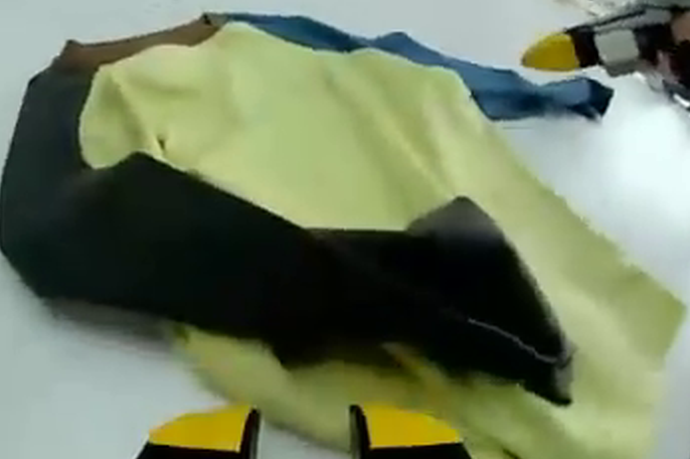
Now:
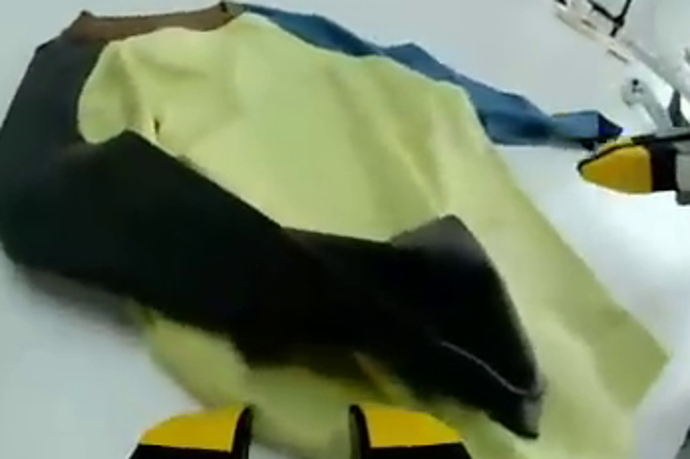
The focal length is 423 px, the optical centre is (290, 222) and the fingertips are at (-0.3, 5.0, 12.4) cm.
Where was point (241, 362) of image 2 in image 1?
[277, 365]
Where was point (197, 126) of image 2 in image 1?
[202, 140]
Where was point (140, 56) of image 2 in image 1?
[133, 79]
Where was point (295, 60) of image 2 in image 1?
[286, 64]
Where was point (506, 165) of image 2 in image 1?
[505, 142]
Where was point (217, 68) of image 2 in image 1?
[211, 82]
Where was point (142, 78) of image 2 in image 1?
[138, 100]
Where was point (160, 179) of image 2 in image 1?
[166, 201]
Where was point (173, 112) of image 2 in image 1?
[176, 129]
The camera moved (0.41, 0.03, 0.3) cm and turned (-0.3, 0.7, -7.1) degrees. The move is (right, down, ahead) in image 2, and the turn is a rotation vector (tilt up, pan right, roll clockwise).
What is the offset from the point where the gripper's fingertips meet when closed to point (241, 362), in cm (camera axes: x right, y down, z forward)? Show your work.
Match in image 1: (277, 365)
Lens distortion: too large to triangulate
Depth ≈ 13.7 cm
Right of the camera ≈ -1.7 cm
Down from the camera ≈ 4.8 cm
From the fingertips = (right, down, depth) - fingertips = (-1.7, 4.8, 13.7) - (-0.3, 5.0, 12.4) = (-1.4, -0.2, 1.3) cm
If I closed now, would that point be between the fingertips? maybe
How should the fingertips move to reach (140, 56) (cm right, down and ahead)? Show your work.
Match in image 1: (133, 79)
Lens distortion: too large to triangulate
Depth ≈ 23.9 cm
Right of the camera ≈ -9.4 cm
Down from the camera ≈ -10.4 cm
From the fingertips = (right, down, depth) - fingertips = (-9.4, -10.4, 23.9) - (-0.3, 5.0, 12.4) = (-9.1, -15.4, 11.5) cm
If I closed now, would that point be between the fingertips? no
